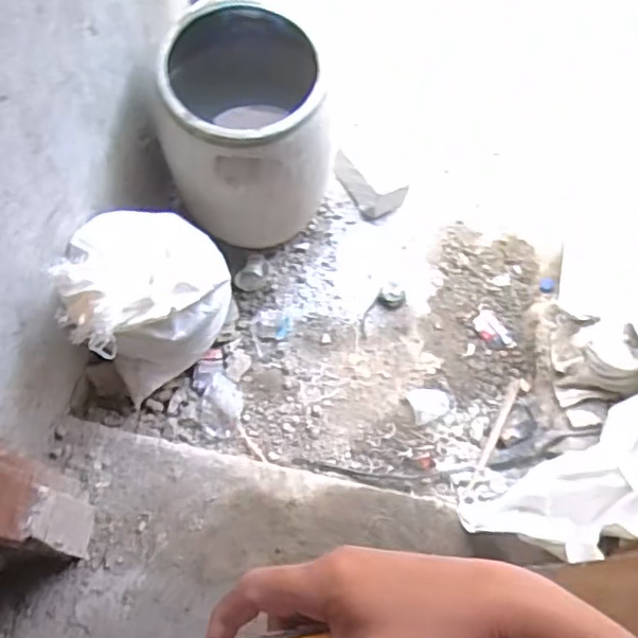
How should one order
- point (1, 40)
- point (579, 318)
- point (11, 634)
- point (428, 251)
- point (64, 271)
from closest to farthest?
point (1, 40) → point (64, 271) → point (11, 634) → point (579, 318) → point (428, 251)

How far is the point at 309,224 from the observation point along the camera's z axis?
5.382 ft

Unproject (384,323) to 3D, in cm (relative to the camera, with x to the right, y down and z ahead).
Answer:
(15.2, 1.1, 156.7)

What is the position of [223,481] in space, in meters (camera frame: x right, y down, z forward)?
(-0.193, 0.327, 1.349)

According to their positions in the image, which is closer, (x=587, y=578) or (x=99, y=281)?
(x=587, y=578)

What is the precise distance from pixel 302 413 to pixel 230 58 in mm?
774

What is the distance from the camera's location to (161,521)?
1.331 meters

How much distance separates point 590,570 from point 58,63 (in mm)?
1052

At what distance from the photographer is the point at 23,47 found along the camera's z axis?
906 mm

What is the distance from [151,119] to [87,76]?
205mm

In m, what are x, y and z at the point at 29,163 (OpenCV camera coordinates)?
(-0.434, -0.233, 1.007)

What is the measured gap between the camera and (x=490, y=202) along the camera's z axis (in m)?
1.632

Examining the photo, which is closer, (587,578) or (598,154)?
(587,578)

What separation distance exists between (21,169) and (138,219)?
0.917 ft

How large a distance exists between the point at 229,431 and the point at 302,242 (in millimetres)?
489

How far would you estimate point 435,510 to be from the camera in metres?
1.349

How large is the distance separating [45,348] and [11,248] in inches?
9.49

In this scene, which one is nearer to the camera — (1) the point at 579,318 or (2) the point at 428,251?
(1) the point at 579,318

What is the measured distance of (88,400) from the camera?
1420 millimetres

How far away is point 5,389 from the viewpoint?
1.101m

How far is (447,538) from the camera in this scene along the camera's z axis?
4.332 feet

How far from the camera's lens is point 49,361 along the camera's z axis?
4.073 ft

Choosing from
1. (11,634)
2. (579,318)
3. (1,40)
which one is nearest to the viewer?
(1,40)
